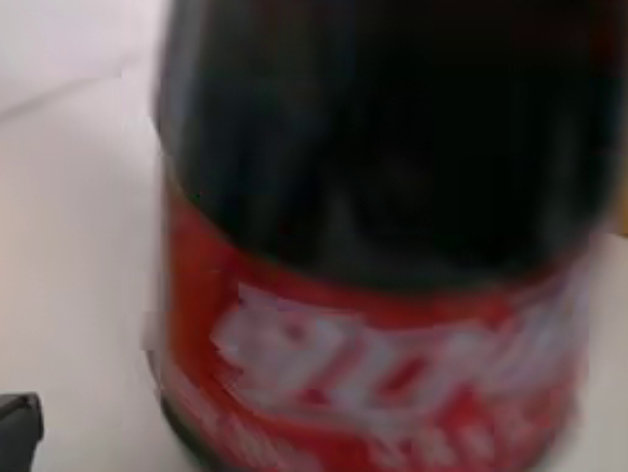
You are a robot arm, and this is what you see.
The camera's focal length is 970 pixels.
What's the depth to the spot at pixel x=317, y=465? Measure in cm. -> 10.8
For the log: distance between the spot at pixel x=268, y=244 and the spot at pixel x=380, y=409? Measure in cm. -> 2.2
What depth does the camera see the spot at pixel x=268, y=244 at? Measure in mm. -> 95
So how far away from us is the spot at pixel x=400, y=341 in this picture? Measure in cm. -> 9.7
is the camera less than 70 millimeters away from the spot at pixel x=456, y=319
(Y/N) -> N
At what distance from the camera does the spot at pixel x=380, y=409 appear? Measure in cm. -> 10.2
